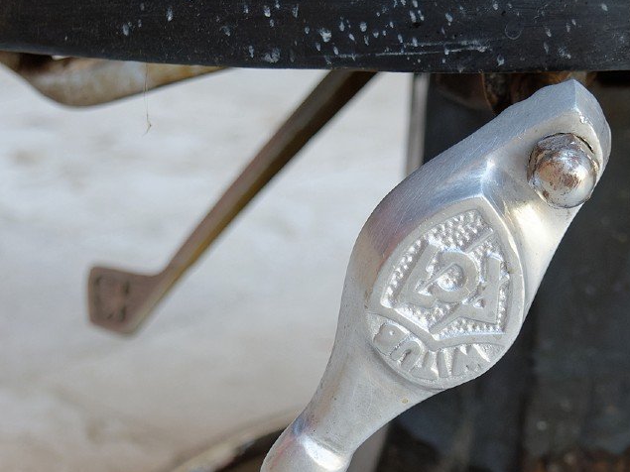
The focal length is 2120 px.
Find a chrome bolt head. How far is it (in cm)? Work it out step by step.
Pixel: (564, 171)
Edge pixels: (555, 133), (571, 207)
Size in pixels = √((571 − 555)² + (207 − 133)²) = 76 px
True size ≈ 2.3 cm
Depth = focal length × true size ÷ size in pixels = 2120 × 2.3 ÷ 76 = 64.2 cm
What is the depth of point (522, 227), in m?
0.651
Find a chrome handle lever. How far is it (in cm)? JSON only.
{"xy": [394, 341], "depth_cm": 66.1}
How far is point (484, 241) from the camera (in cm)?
64.8
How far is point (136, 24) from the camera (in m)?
0.658
